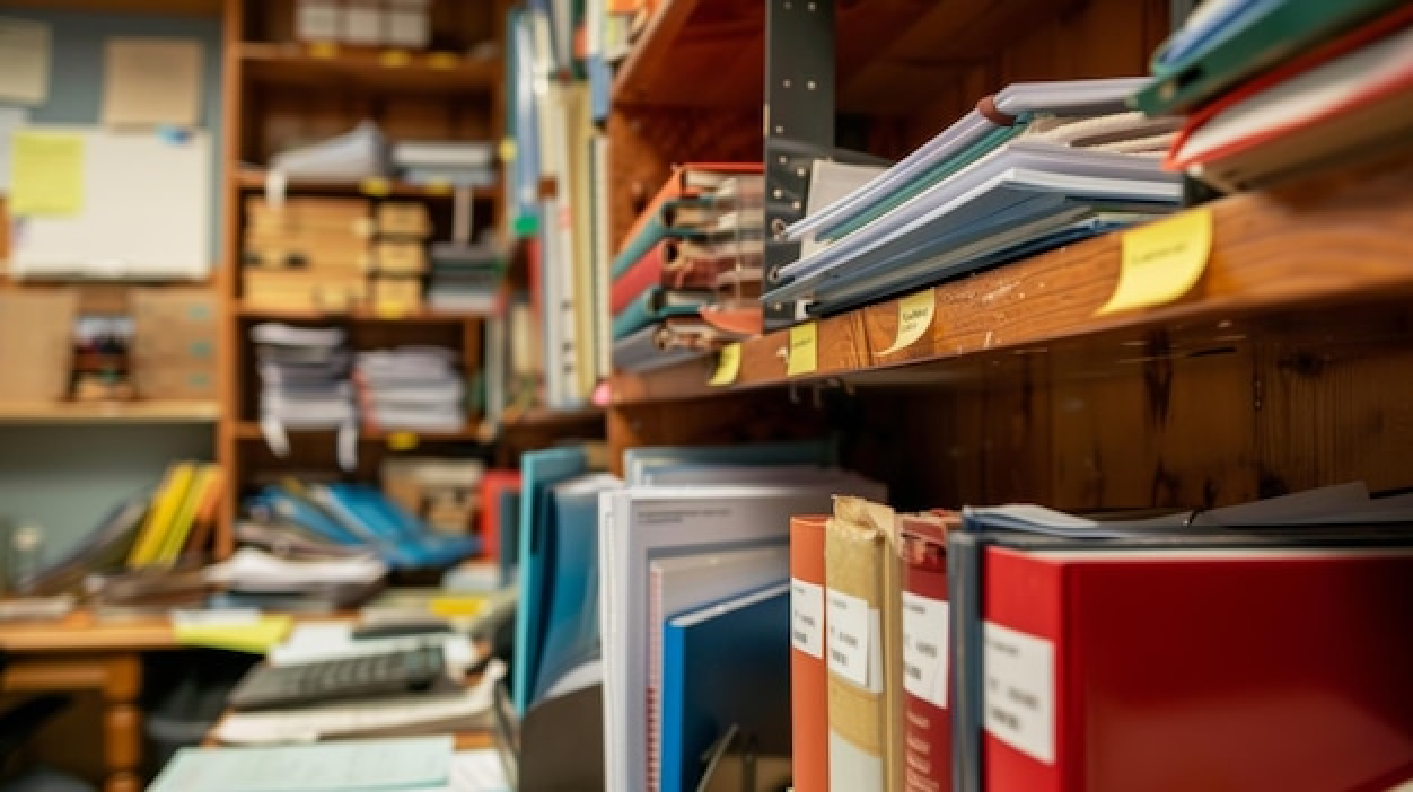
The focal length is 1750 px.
Distance between the book @ column 536, row 560 and the loose paper @ column 152, row 82 please
Give it in cm. Answer: It's about 230 centimetres.
Give me the depth of the book @ column 536, row 560. Give it in cm. Answer: Around 196 centimetres.
What would a ruler say the book @ column 536, row 560 is, lengthwise? Give it in cm. Answer: About 30 centimetres.
